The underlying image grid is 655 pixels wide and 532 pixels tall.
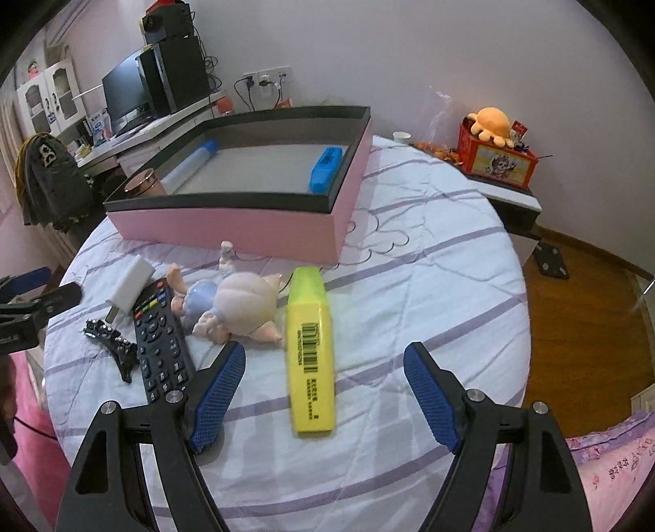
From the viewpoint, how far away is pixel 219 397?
0.267ft

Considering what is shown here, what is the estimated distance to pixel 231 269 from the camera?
0.151 meters

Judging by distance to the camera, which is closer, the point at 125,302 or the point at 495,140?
the point at 125,302

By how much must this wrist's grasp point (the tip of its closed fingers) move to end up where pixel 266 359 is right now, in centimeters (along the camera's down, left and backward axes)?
(1.0, 3.5, -1.4)

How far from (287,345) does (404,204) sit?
16.6 centimetres

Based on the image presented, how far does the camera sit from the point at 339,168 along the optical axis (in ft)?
0.546

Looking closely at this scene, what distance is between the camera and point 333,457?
10.5 cm

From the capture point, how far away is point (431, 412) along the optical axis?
3.10 inches

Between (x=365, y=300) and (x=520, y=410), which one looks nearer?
(x=520, y=410)

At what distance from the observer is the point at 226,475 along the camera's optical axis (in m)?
0.098

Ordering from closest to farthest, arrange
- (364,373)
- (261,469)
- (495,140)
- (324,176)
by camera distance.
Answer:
(261,469) < (364,373) < (324,176) < (495,140)

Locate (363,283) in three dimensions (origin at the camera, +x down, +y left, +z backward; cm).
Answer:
(0.2, -2.7, -17.1)

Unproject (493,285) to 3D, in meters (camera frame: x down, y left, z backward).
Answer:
(0.003, -0.128, -0.159)

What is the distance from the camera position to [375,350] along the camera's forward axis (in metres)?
0.141

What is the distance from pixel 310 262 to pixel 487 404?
0.151 meters

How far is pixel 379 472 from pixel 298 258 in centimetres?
15.2

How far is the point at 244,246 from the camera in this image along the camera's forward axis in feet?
0.642

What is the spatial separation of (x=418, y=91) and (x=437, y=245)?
1.015m

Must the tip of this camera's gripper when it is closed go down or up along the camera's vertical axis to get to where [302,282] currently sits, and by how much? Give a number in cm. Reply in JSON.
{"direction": "up", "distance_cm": 3.6}

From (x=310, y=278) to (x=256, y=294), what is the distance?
3.8 cm

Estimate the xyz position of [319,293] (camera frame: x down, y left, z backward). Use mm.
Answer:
(8, 2, -153)

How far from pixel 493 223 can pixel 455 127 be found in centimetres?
98.3

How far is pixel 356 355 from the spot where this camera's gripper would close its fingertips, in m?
0.022

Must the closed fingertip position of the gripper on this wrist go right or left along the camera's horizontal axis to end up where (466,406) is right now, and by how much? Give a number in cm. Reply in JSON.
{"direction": "right", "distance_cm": 4.6}

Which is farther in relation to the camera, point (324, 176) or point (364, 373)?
point (324, 176)

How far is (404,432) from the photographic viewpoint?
0.109 meters

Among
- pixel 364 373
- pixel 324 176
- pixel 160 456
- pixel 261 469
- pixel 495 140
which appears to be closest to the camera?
pixel 160 456
